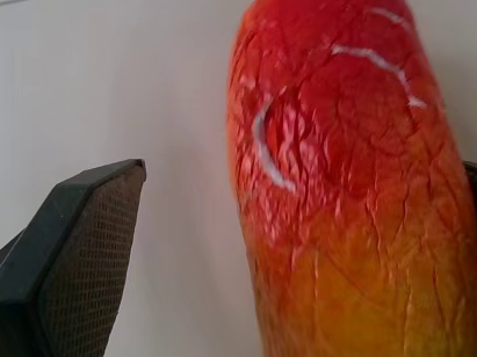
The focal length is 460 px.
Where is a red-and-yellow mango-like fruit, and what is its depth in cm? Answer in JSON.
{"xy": [349, 179], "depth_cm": 7.4}
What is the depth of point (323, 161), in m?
0.076
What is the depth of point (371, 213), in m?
0.072
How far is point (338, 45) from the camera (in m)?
0.086
